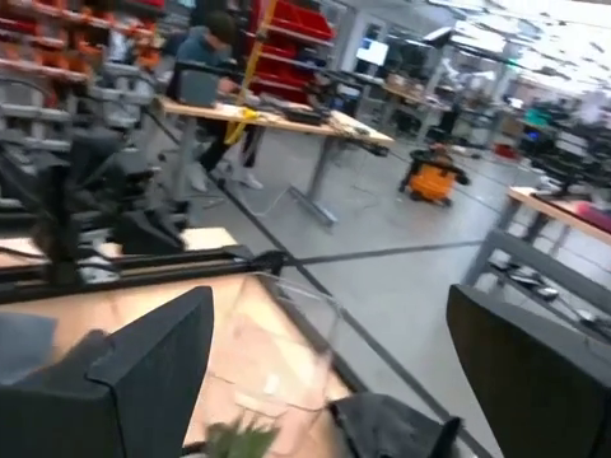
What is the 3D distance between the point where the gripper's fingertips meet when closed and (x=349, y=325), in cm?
225.8

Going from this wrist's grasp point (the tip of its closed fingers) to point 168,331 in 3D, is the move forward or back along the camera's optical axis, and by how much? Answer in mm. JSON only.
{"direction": "back", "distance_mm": 34}

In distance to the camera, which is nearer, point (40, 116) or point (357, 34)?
point (40, 116)

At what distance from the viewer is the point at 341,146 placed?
3287 mm

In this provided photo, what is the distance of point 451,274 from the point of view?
3276 mm

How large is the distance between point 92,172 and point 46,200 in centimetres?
10.6

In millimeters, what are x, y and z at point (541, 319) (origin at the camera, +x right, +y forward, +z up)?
(47, 83, -18)

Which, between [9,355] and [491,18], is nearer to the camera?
[9,355]

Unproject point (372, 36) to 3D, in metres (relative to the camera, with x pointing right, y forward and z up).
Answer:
(0.914, 5.672, 2.658)

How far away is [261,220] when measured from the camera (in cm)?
308.5

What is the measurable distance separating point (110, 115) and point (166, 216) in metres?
1.872

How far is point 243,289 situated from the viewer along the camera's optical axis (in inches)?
32.44

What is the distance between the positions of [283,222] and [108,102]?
1.517 meters

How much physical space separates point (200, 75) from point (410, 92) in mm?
4261

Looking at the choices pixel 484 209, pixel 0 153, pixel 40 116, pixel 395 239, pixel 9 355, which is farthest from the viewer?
pixel 484 209

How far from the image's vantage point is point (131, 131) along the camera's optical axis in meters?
2.215

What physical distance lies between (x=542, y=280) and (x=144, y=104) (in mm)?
2776

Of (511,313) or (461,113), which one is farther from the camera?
(461,113)

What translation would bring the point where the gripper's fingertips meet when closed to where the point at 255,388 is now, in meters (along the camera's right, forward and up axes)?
(-0.084, 0.515, -0.227)

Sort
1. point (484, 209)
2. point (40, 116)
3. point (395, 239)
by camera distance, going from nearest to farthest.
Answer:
point (40, 116) → point (395, 239) → point (484, 209)

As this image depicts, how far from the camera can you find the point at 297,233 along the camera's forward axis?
310.2 centimetres

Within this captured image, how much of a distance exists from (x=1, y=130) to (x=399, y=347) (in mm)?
2273

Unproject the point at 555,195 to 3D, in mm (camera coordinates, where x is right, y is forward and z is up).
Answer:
(1595, 2665, 215)

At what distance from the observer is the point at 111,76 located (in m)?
2.027

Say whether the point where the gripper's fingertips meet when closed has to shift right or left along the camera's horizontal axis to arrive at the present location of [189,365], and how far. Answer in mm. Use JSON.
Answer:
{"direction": "left", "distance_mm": 30}

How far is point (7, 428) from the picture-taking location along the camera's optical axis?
1.50 inches

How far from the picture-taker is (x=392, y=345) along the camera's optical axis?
2246 millimetres
